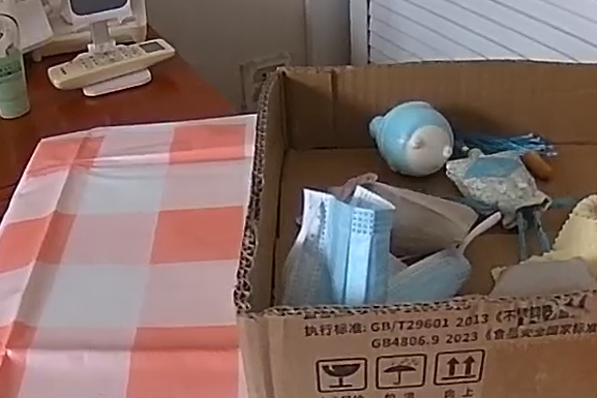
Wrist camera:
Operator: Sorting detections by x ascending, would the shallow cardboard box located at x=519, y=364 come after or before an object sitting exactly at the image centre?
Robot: after
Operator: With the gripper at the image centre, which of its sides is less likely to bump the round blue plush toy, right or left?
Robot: left
